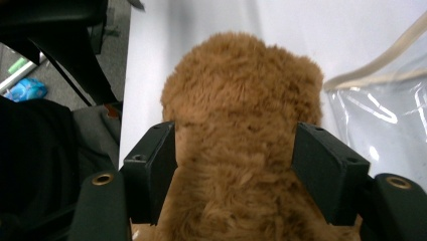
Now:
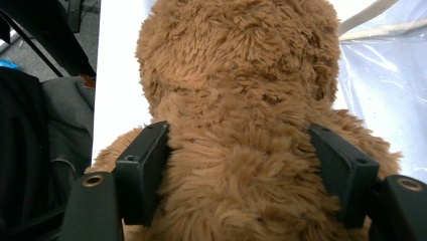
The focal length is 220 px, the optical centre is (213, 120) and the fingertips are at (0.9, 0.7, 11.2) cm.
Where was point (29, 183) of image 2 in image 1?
[62, 206]
